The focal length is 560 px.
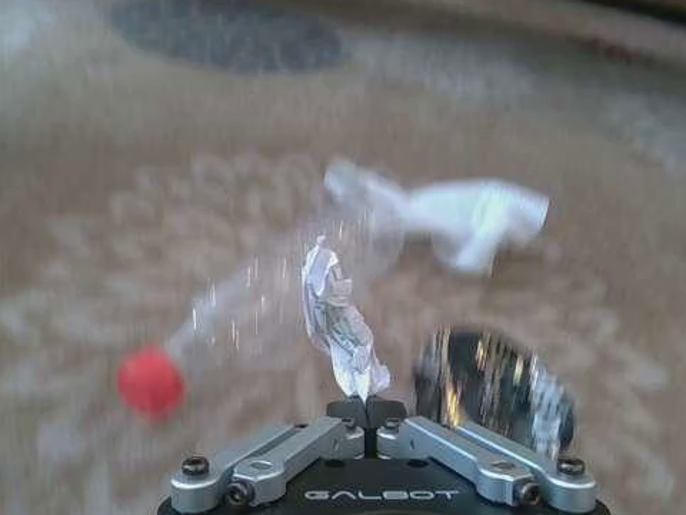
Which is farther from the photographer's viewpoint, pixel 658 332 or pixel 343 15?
pixel 343 15

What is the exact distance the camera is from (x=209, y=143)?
0.560 metres

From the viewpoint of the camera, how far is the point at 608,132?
0.810m

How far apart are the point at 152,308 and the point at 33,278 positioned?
3.20 inches

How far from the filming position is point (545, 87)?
934 millimetres

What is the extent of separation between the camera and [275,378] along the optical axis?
0.333m

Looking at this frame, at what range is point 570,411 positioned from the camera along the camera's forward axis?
0.293 m

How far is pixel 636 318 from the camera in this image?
17.78 inches

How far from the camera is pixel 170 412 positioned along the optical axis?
0.980 ft

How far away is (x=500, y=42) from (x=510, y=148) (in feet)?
1.754

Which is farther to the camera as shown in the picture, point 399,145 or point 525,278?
point 399,145

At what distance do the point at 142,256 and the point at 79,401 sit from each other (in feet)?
0.432

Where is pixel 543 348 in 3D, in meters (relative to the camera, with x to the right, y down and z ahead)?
(0.144, 0.065, 0.400)

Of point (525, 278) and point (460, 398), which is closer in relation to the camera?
point (460, 398)

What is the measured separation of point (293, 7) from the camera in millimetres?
1055

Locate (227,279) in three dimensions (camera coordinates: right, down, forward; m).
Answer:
(-0.082, 0.016, 0.396)

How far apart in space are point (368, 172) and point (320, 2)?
69.8 centimetres
